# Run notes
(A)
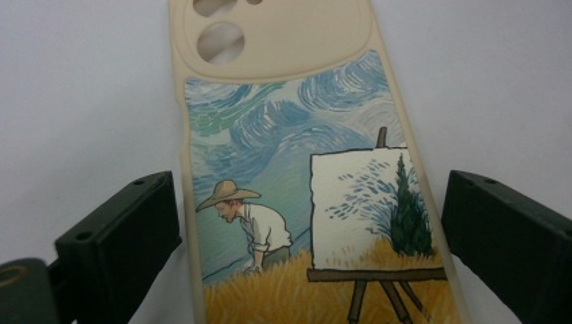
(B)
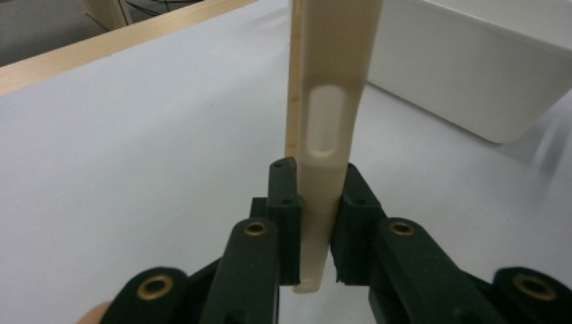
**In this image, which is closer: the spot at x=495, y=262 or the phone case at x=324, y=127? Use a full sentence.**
Measured from the camera, the closer of the spot at x=495, y=262 and the phone case at x=324, y=127 is the phone case at x=324, y=127.

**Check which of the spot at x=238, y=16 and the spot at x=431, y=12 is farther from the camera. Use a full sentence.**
In terms of distance to the camera, between the spot at x=238, y=16 and the spot at x=431, y=12 the larger belongs to the spot at x=238, y=16.

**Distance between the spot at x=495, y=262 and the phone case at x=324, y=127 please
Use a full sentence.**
Going straight from the spot at x=495, y=262 to the phone case at x=324, y=127 covers 0.197m.

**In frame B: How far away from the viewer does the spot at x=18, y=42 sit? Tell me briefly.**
The spot at x=18, y=42 is at a depth of 1.476m.

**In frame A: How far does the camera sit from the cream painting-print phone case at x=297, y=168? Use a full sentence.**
Measured from the camera, the cream painting-print phone case at x=297, y=168 is 0.097m away.

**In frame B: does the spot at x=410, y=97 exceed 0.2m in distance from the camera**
yes

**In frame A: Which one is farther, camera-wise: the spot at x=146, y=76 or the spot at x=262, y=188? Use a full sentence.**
Of the spot at x=146, y=76 and the spot at x=262, y=188, the camera is farther from the spot at x=146, y=76.

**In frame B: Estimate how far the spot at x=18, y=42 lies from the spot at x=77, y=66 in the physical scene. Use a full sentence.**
The vector from the spot at x=77, y=66 to the spot at x=18, y=42 has a length of 1.705m.

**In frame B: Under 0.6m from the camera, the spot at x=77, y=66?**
yes

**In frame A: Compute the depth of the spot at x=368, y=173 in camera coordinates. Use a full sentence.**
Looking through the camera, the spot at x=368, y=173 is about 0.097m away.

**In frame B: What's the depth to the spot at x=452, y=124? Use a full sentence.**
The distance between the lens and the spot at x=452, y=124 is 0.280m.

